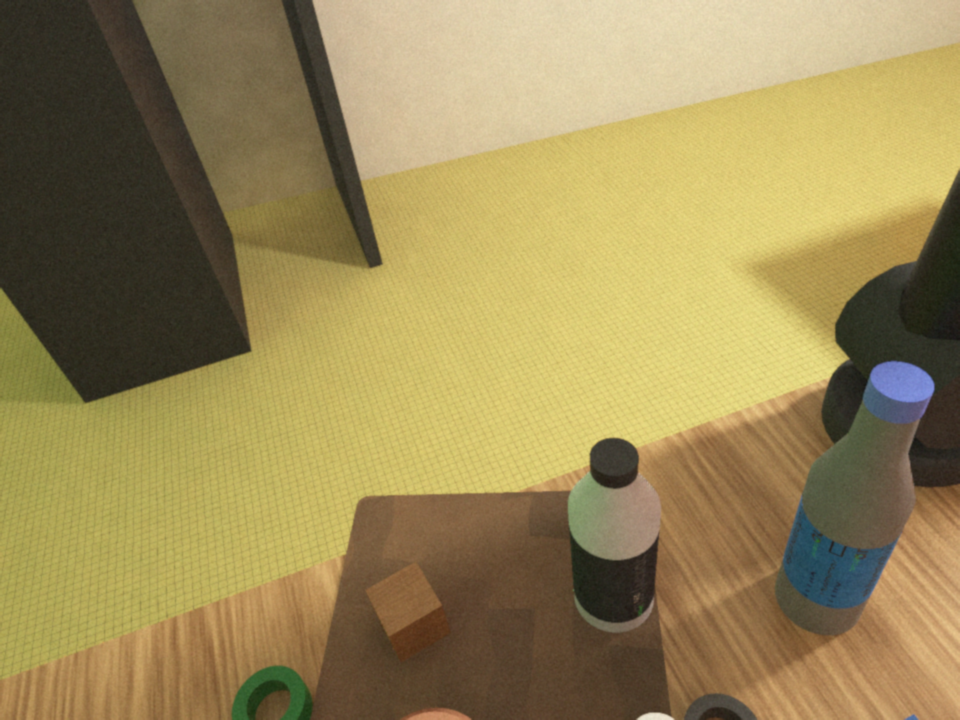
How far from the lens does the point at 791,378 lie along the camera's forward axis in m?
1.690

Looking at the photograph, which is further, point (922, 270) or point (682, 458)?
point (682, 458)

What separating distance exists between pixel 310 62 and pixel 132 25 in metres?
0.452

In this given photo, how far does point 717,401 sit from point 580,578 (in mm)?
1251

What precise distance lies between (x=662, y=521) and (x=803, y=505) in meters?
0.155

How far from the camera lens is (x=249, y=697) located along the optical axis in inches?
20.49

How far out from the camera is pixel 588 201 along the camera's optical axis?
92.31 inches

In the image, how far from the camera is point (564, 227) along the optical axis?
2255 millimetres

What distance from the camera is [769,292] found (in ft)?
6.289

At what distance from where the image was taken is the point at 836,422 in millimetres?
623

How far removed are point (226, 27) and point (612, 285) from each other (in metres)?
1.409

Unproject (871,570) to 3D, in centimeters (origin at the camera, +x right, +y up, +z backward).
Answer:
(24.9, -13.4, -46.1)

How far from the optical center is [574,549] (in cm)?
49.6

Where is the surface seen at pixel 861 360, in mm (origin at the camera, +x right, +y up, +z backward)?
(314, 0, -596)

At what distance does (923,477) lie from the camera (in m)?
0.586

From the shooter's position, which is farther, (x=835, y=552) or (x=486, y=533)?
(x=486, y=533)

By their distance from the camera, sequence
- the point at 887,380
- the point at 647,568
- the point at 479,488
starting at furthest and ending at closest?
the point at 479,488 → the point at 647,568 → the point at 887,380
